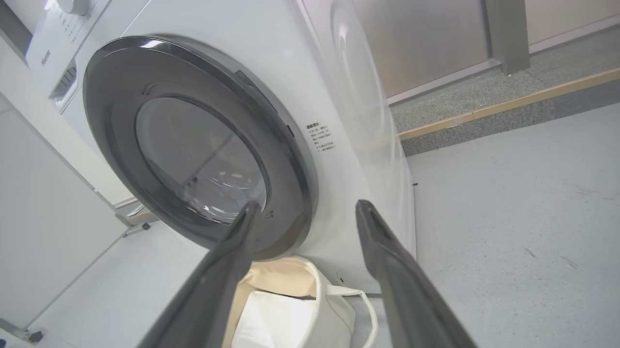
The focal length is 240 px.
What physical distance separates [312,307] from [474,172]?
0.663 meters

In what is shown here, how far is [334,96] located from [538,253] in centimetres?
56.7

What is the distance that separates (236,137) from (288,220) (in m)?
0.177

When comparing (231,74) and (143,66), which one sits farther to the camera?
(143,66)

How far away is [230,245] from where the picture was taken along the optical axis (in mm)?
81

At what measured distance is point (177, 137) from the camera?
19.63 inches

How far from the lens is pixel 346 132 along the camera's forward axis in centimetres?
35.2

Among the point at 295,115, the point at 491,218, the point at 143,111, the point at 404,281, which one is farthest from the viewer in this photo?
the point at 491,218

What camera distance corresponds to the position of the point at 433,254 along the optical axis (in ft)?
2.029

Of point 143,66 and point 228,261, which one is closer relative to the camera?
point 228,261

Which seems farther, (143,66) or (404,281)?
(143,66)

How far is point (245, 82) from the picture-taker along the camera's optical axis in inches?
12.62

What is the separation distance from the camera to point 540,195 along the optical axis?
0.602 metres

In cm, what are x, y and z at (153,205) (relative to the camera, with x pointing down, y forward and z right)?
(8.0, 57.7, -37.5)

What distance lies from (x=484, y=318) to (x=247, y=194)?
0.550 m

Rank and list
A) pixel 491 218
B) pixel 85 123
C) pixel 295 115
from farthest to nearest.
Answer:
pixel 491 218, pixel 85 123, pixel 295 115

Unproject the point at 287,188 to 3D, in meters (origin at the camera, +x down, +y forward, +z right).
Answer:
(0.026, 0.396, -0.033)

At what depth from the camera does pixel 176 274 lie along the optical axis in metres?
1.160

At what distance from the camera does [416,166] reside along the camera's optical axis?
0.941 metres

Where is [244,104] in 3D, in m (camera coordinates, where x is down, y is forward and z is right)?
(-0.092, 0.321, -0.085)

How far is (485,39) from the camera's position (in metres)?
1.007

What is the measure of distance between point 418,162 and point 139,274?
1580 millimetres

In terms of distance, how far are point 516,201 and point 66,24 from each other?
1.113 metres
